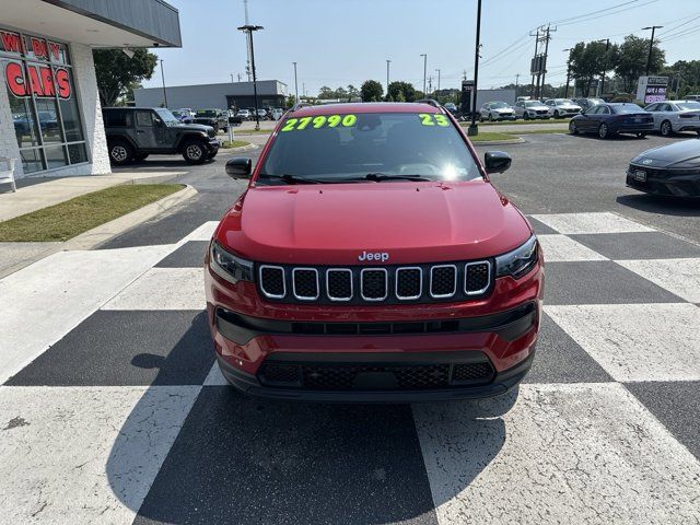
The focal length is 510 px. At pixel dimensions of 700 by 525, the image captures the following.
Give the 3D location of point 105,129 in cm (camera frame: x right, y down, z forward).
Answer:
(-832, -452, 1734)

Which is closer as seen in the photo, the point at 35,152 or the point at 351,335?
the point at 351,335

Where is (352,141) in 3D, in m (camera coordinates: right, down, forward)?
(0.02, -0.94, 3.95)

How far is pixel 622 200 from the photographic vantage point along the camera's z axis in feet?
31.1

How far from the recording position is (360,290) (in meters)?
2.43

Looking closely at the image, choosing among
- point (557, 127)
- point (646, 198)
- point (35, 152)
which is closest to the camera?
point (646, 198)

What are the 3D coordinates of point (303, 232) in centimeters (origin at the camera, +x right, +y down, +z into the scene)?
(-24, -15, 262)

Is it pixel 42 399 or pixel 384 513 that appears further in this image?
pixel 42 399

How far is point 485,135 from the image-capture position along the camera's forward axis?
25.0 m

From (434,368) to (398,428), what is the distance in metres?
0.72

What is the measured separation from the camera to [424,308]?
7.89 ft

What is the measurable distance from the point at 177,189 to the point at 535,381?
951 centimetres

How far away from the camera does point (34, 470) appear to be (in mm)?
2658

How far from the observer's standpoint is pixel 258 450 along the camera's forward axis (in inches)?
109

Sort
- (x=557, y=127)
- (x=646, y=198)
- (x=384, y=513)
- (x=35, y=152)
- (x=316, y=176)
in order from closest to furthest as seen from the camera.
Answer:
1. (x=384, y=513)
2. (x=316, y=176)
3. (x=646, y=198)
4. (x=35, y=152)
5. (x=557, y=127)

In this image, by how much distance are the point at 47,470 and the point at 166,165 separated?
16.3m

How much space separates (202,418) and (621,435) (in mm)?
2415

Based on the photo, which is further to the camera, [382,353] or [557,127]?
[557,127]

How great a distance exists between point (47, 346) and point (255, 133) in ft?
109

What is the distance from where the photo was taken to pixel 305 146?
3930 mm

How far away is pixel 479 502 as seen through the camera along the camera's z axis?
2393 mm

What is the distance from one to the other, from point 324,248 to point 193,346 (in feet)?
6.65

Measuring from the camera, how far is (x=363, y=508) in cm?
237
